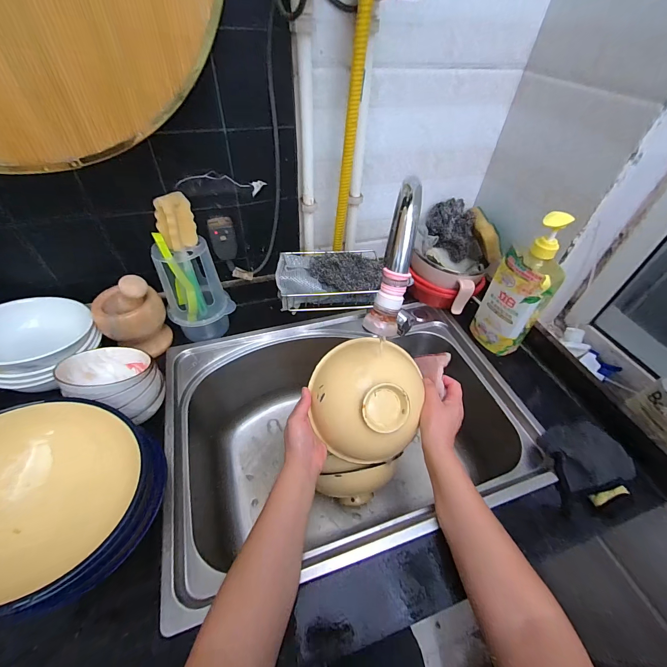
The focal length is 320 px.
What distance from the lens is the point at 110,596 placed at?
0.364 metres

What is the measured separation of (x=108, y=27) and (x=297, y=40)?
22.3 centimetres

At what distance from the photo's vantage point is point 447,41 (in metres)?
0.496

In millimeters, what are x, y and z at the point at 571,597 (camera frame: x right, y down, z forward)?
(483, 536, 655)

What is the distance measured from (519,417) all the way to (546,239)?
0.295 metres

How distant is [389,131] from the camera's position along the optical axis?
0.567m

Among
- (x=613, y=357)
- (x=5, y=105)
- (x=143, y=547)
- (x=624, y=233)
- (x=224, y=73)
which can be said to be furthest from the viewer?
(x=613, y=357)

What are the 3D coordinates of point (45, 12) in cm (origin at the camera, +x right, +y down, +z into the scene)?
(-25.5, -28.3, 28.5)

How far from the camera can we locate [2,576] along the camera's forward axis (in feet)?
1.096

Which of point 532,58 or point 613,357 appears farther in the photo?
point 613,357

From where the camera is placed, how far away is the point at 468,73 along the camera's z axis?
0.545 metres

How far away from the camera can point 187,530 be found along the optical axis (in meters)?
0.418

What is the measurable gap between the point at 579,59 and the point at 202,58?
0.534 m

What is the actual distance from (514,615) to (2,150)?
0.683 meters

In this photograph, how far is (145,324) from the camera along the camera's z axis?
54.2cm

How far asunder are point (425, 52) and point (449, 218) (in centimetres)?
27.9

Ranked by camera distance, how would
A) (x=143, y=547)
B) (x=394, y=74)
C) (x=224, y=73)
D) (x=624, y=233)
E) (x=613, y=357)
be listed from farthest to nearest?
1. (x=613, y=357)
2. (x=624, y=233)
3. (x=394, y=74)
4. (x=224, y=73)
5. (x=143, y=547)

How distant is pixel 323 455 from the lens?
0.460 metres

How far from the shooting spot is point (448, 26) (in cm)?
48.1

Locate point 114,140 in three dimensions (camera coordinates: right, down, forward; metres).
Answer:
(-0.248, -0.218, 0.365)

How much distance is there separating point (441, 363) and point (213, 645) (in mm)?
432

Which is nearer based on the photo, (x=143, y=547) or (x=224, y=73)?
(x=143, y=547)

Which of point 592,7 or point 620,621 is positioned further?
point 620,621
